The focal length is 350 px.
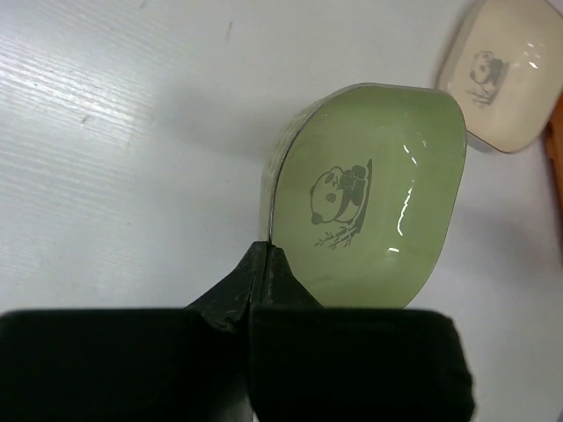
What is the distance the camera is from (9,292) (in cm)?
27.2

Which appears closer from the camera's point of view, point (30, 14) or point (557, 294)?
point (30, 14)

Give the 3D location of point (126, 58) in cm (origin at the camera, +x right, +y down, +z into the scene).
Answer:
(-11.8, -11.8, 25.9)

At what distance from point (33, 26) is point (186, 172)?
0.468 feet

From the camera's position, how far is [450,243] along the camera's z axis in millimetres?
410

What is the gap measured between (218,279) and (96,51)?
21.1 cm

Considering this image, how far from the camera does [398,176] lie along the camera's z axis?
219 millimetres

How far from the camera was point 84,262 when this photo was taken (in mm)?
284

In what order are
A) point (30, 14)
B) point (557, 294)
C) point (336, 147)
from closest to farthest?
point (336, 147)
point (30, 14)
point (557, 294)

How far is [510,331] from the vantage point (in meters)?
0.49

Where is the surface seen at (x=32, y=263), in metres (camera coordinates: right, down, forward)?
(-0.198, 0.039, 0.272)

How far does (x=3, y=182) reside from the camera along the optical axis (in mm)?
253

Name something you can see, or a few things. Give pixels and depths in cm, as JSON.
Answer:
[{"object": "green plate", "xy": [369, 193], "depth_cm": 21.7}]

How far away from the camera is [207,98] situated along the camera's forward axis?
0.28m

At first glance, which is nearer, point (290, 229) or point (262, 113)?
point (290, 229)

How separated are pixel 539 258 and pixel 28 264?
23.28 inches

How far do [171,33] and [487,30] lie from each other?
318mm

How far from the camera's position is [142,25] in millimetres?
258
